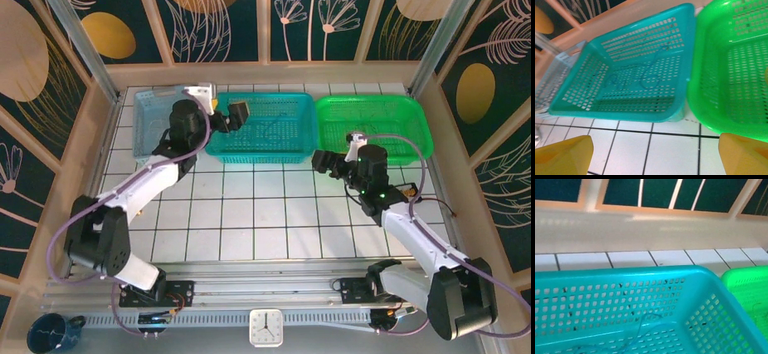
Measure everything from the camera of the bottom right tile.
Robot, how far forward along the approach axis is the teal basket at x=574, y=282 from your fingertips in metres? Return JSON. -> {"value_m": 0.204}
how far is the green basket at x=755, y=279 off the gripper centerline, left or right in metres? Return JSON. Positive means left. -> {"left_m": -0.189}
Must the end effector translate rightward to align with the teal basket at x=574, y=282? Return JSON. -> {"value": false}
